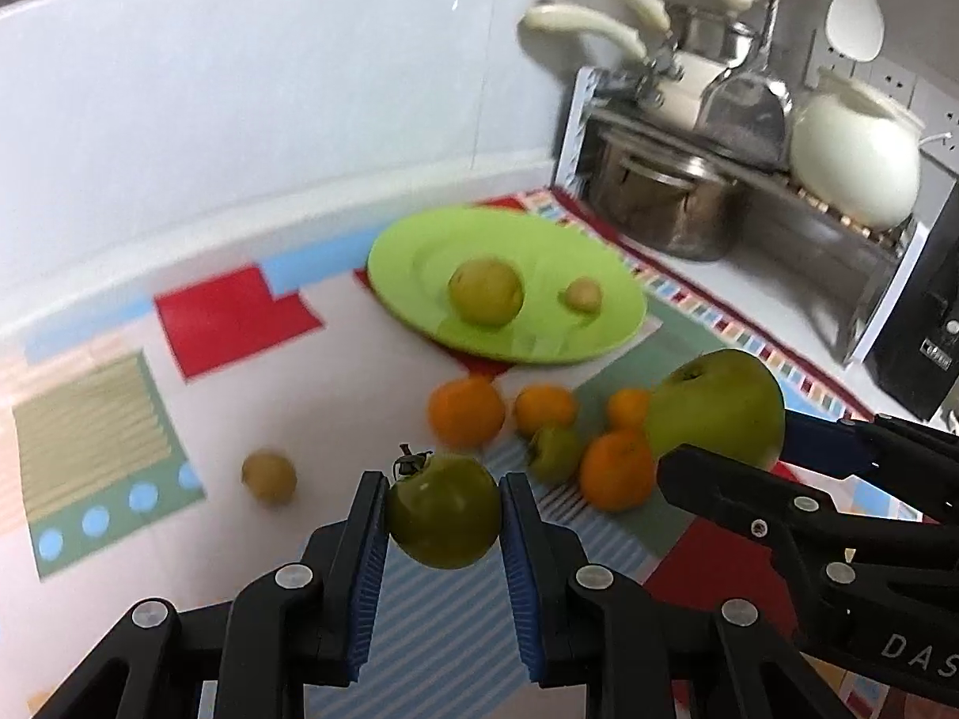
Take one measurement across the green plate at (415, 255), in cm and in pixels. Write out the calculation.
True span ≈ 21.7 cm
Edges: (371, 251), (642, 319)
Span in pixels = √((642 - 371)² + (319 - 251)²) = 279 px
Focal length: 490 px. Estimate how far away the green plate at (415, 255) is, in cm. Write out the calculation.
Distance = focal length · true span / span in pixels = 490 · 21.7 / 279 = 38.1 cm
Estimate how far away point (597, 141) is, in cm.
51.4
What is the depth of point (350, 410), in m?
0.274
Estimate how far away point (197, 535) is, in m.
0.203
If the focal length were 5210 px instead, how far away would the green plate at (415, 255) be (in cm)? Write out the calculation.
Distance = focal length · true span / span in pixels = 5210 · 21.7 / 279 = 405.2 cm
